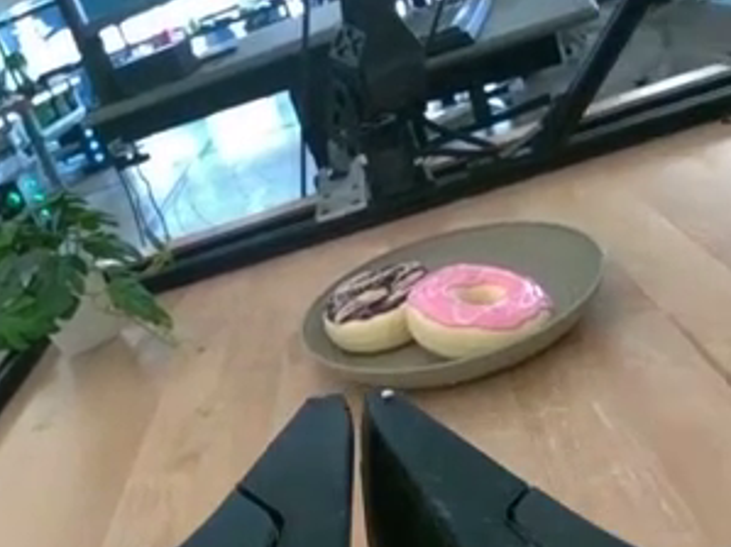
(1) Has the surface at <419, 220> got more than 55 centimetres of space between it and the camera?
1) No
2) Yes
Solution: 2
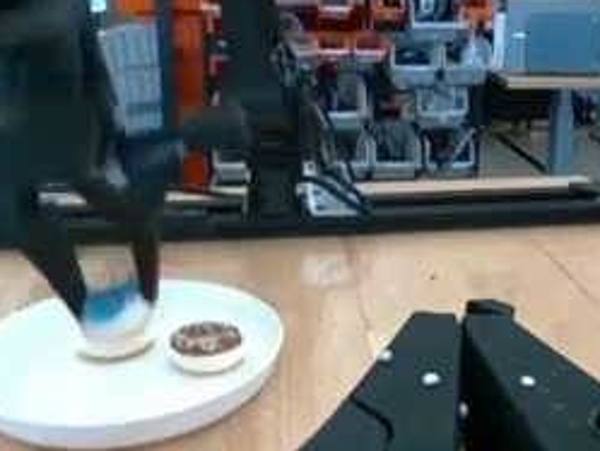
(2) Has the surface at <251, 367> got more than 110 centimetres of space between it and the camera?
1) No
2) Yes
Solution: 1
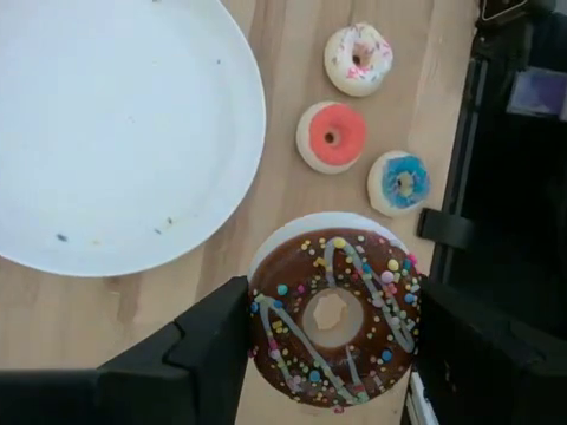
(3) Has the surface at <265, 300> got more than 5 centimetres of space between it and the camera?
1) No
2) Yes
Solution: 2
